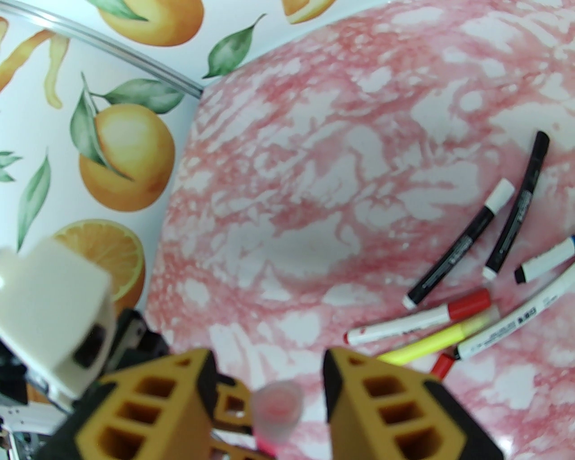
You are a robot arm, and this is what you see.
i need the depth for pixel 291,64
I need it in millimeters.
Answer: About 483 mm from the camera.
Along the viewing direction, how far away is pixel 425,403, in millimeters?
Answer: Estimated at 51 mm.
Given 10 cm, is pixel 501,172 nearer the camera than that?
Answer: No.
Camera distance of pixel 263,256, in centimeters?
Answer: Its depth is about 39.6 cm.
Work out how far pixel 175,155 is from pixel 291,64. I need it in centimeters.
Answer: Roughly 42.5 cm in a straight line.
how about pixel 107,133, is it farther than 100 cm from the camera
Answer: No.
